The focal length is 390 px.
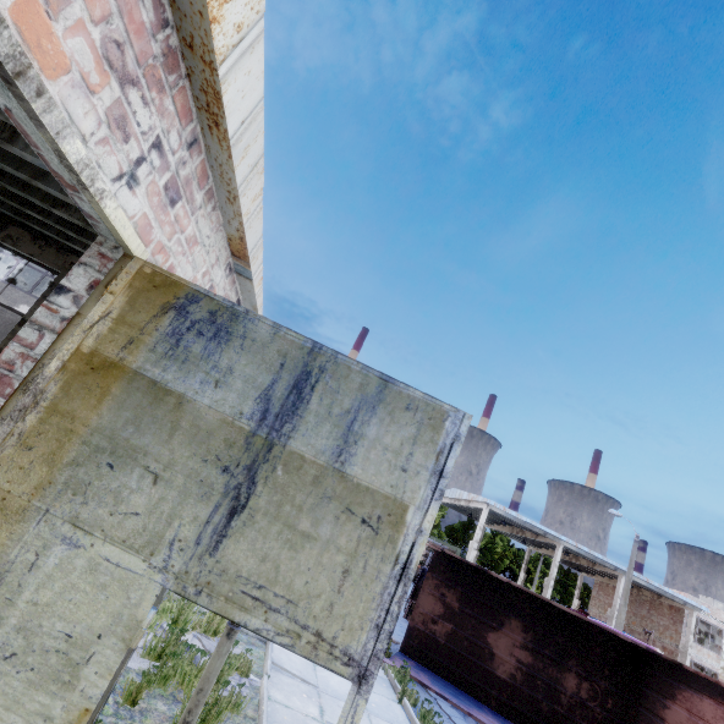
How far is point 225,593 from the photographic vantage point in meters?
2.28

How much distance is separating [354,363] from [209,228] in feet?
7.19

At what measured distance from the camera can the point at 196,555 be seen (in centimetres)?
232

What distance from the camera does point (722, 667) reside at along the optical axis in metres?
13.6

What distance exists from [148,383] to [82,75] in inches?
66.2

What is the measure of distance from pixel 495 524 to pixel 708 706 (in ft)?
118

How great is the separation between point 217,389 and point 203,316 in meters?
0.56

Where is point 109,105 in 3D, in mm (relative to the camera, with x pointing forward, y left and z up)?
(2144, 1363, 1378)

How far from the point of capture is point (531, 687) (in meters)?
9.81

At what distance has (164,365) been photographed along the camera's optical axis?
2666 millimetres

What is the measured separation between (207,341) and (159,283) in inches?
23.0

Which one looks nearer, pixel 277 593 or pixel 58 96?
pixel 58 96

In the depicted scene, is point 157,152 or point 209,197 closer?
point 157,152

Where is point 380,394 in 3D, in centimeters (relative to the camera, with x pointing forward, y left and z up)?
(276, -13, -23)

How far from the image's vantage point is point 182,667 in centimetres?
531

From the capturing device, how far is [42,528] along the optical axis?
2283 millimetres

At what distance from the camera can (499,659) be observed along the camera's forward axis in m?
10.3

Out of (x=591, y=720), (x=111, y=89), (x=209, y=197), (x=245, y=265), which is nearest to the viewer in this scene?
(x=111, y=89)

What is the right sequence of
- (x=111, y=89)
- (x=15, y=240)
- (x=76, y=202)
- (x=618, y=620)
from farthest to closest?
(x=618, y=620) > (x=15, y=240) > (x=76, y=202) > (x=111, y=89)

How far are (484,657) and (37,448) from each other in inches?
477

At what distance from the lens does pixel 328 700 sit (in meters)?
6.73

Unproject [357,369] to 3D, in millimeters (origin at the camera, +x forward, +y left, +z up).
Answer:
(2802, 32, -63)

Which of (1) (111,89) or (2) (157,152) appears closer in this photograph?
(1) (111,89)
